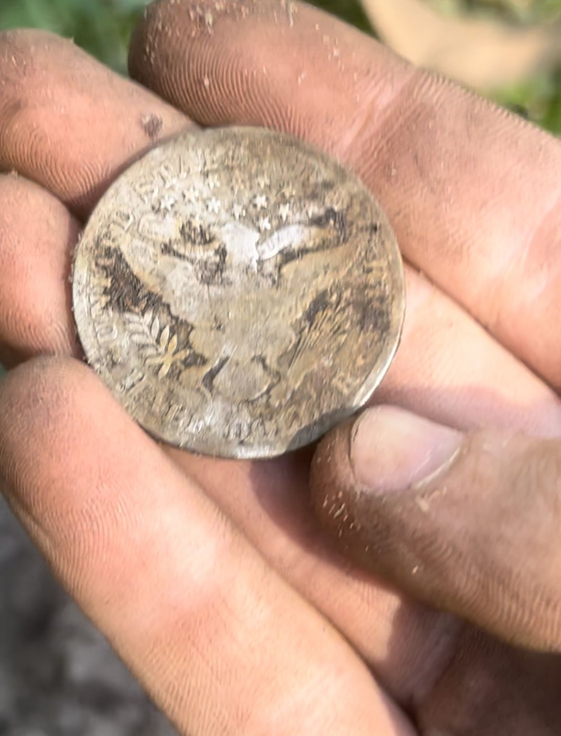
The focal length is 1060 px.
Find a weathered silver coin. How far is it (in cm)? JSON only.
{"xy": [238, 293], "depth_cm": 9.8}
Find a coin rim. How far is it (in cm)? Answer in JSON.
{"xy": [351, 399], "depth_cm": 9.5}
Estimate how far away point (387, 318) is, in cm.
9.7
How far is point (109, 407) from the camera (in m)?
0.091
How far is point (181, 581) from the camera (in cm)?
9.1
